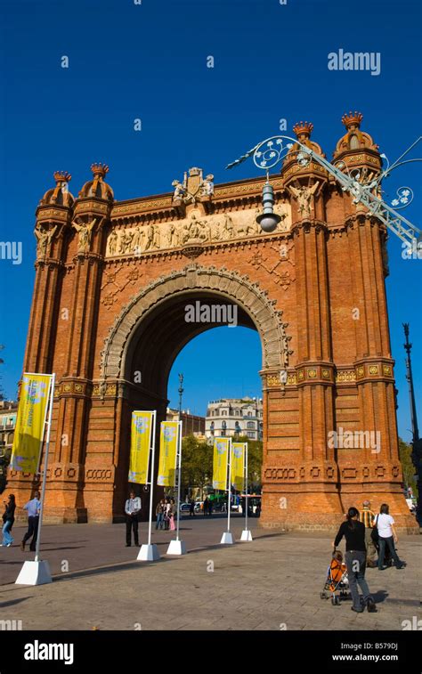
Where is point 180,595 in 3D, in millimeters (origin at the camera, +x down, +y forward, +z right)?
(4674, 9445, -556)

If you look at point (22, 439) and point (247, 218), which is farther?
point (247, 218)

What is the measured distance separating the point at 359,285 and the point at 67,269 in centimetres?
1919

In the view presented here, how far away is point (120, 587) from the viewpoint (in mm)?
10203

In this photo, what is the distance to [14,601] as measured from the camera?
346 inches

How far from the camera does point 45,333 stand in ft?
109

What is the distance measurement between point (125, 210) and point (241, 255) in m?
9.08

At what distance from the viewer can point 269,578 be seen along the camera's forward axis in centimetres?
1153

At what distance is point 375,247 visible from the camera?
27.6 m

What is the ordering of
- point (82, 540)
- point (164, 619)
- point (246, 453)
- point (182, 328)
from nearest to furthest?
point (164, 619) < point (82, 540) < point (246, 453) < point (182, 328)

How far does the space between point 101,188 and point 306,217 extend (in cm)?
1478

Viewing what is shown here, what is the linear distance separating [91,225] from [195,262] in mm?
7557

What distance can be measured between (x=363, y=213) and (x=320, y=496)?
1486 centimetres

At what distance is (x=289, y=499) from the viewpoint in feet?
85.0

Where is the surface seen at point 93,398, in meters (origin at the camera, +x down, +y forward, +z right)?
(3.75, 31.89, -7.16)

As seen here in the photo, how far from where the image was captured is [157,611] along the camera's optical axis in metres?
8.04

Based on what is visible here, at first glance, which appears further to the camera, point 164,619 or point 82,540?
point 82,540

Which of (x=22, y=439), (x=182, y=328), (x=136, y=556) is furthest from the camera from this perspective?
(x=182, y=328)

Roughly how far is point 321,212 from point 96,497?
67.7 feet

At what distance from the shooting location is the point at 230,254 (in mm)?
31812

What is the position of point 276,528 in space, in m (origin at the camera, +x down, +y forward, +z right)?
(9.48, 25.84, 3.24)

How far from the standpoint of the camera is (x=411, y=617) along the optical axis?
8180 millimetres

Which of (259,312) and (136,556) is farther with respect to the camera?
(259,312)
